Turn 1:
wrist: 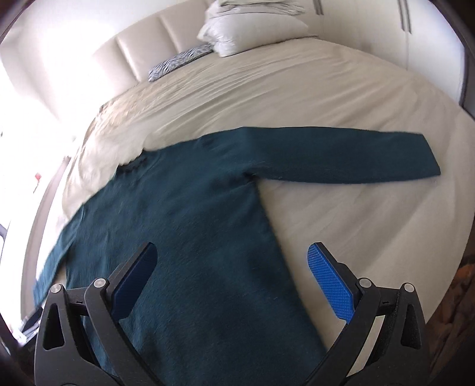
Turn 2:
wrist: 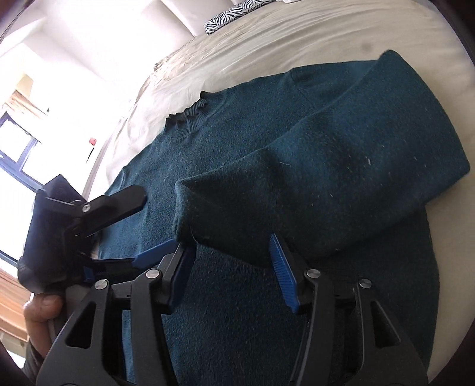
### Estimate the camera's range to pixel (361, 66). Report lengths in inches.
5.9 in

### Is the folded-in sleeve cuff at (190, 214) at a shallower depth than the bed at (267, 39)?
Yes

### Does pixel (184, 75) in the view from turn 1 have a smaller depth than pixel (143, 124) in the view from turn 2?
No

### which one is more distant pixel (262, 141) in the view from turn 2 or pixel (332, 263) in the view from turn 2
Pixel (262, 141) in the view from turn 2

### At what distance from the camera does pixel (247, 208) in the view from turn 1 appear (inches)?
10.3 in

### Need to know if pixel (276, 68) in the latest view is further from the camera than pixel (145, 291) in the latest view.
Yes

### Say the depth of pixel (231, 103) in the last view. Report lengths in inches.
9.9 in

